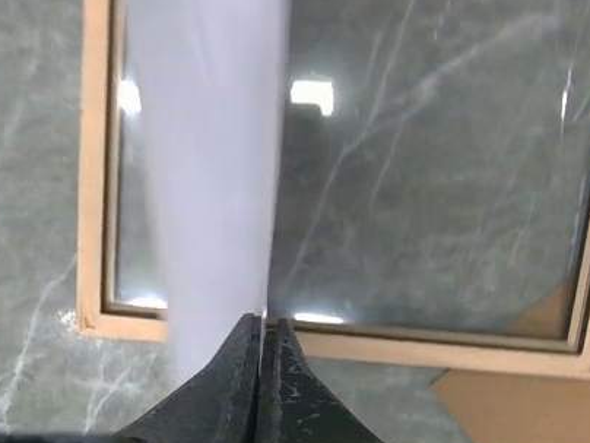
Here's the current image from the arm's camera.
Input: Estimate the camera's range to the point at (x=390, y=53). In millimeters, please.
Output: ~400 mm
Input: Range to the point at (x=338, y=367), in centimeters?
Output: ~43.1 cm
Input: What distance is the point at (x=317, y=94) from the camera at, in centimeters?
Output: ~40.1 cm
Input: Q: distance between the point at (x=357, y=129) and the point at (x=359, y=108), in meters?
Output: ~0.013 m
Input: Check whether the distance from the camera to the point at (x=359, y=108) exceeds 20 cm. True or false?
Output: True
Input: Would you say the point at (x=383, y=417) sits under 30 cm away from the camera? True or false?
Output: False
